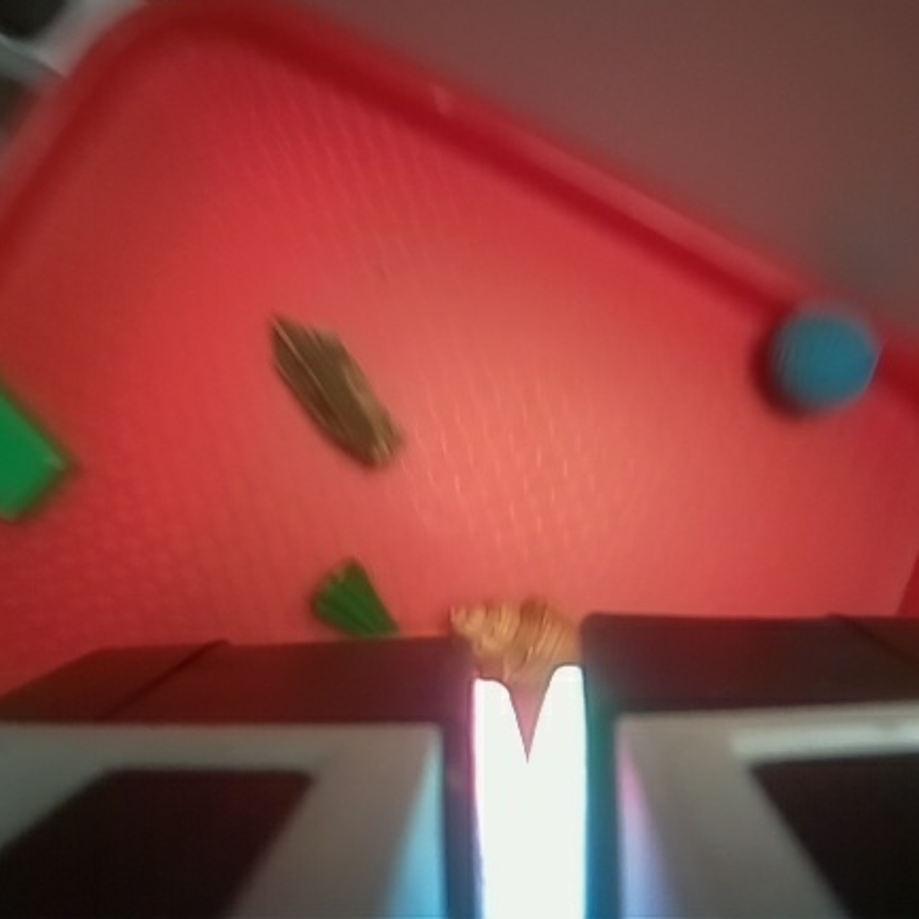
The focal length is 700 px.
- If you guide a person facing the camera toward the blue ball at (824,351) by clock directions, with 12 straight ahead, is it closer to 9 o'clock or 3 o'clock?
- 9 o'clock
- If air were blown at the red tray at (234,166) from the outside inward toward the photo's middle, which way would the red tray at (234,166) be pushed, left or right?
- right
